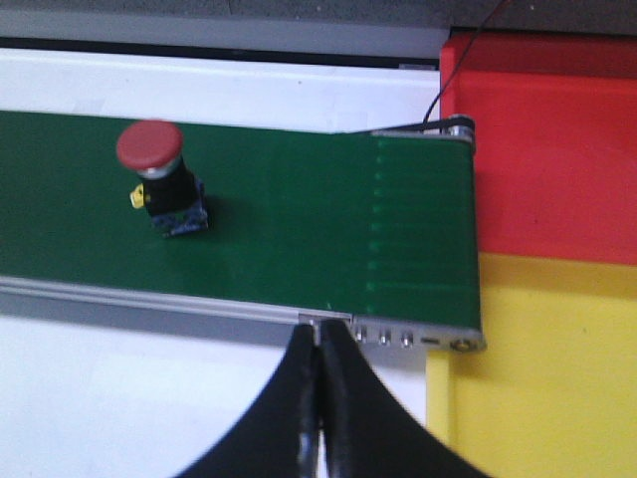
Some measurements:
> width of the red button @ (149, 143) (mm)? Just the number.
38
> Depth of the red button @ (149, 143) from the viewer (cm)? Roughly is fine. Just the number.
30
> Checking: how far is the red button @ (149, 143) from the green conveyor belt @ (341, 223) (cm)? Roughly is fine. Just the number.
13
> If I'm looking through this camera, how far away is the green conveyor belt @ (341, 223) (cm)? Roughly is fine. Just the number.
34
